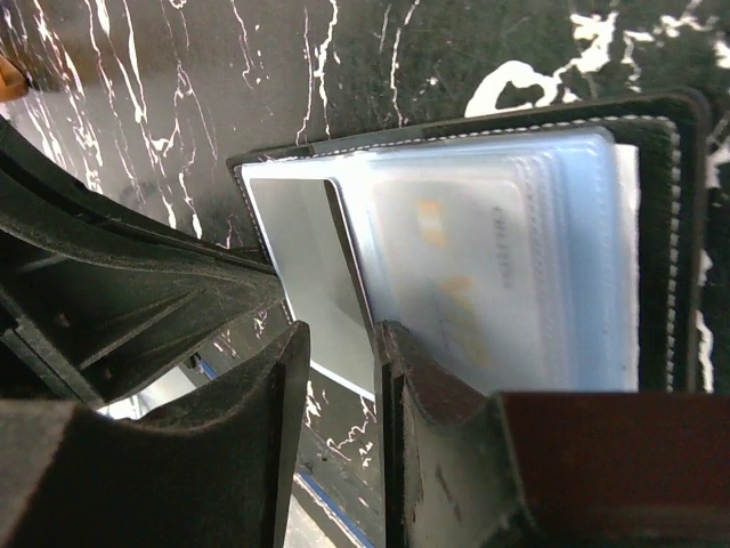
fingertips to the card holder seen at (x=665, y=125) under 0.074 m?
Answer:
No
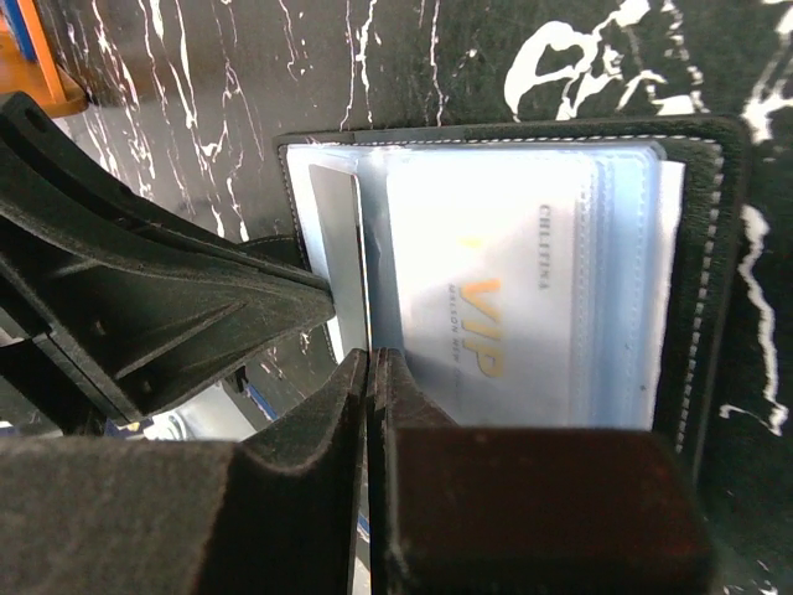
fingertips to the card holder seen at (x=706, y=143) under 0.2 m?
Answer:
Yes
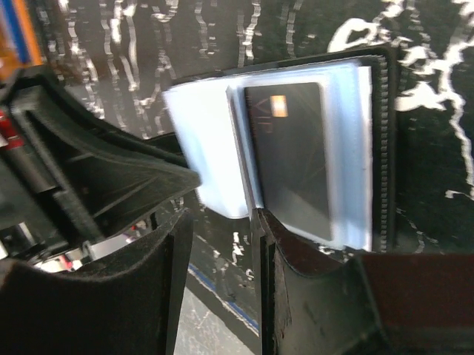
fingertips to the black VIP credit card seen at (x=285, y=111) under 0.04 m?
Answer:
No
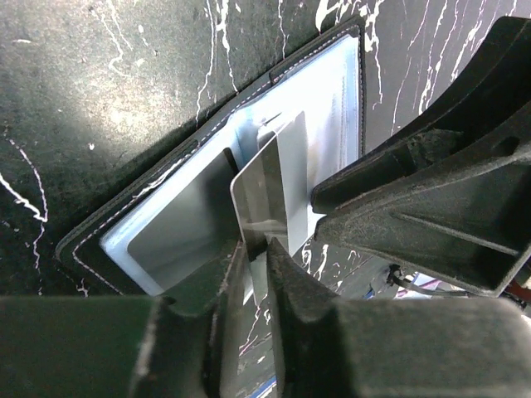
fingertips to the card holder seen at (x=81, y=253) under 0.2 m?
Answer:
Yes
